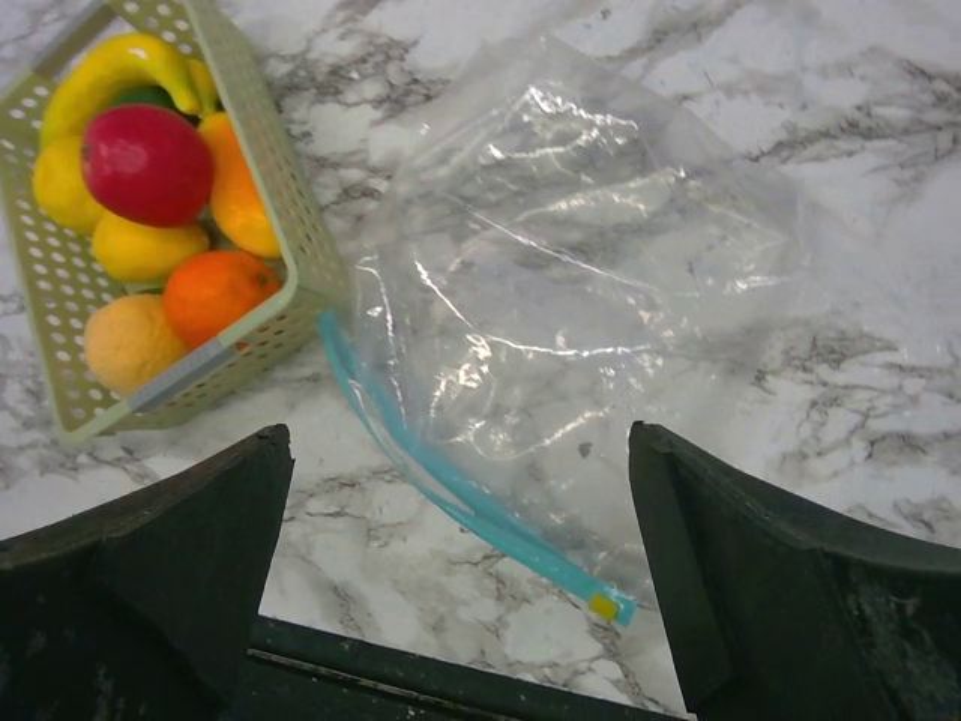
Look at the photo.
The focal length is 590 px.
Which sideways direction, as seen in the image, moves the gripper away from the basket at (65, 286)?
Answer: right
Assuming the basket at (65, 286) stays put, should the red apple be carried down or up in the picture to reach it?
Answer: down
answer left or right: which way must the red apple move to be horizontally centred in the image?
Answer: right
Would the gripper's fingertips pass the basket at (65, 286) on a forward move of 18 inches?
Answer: yes
